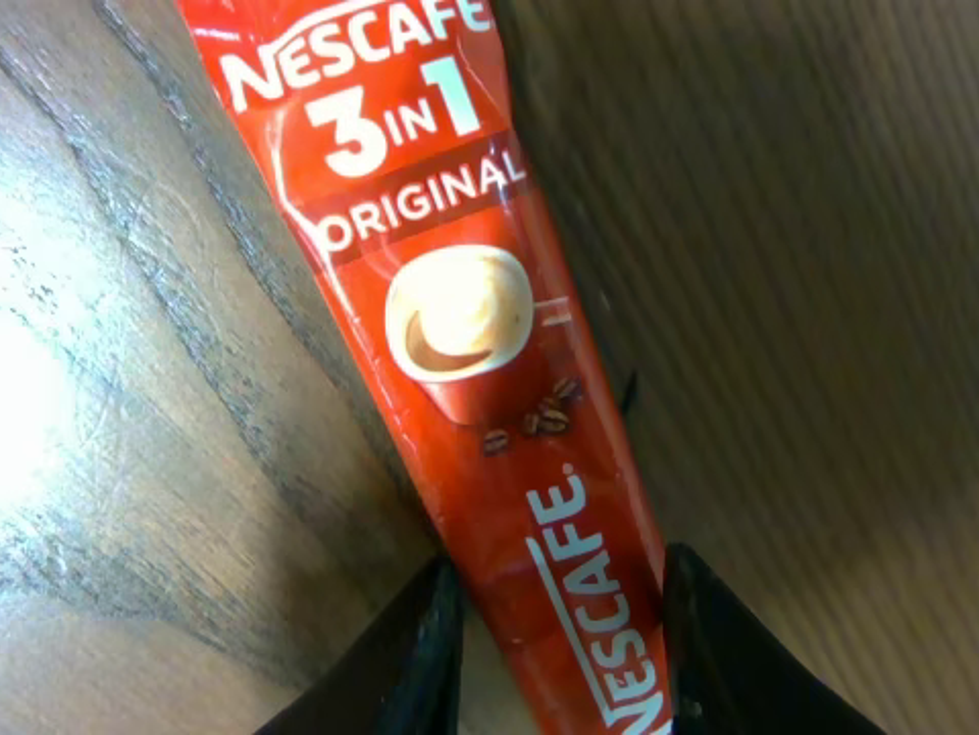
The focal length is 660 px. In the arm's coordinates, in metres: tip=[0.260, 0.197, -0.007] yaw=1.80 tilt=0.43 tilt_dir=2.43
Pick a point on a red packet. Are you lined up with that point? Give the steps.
Red packet: at (359, 82)
Where the gripper would land: (541, 607)
Error right in the image ≈ -0.023 m
Error up in the image ≈ 0.067 m
Image right, in the arm's axes = (cos(yaw), sin(yaw)) = (cos(1.80), sin(1.80)) = (-0.227, 0.974)
Image up, in the arm's axes = (-sin(yaw), cos(yaw)) = (-0.974, -0.227)
Move = error right × image right + error up × image up = -0.023 × (-0.227, 0.974) + 0.067 × (-0.974, -0.227) = (-0.060, -0.038) m
New position = tip + move = (0.260, 0.197) + (-0.060, -0.038) = (0.200, 0.159) m
Distance to move = √((-0.060)² + (-0.038)²) = 0.071 m
Lined up (within 0.02 m)? 0.071 ≥ 0.02, so no
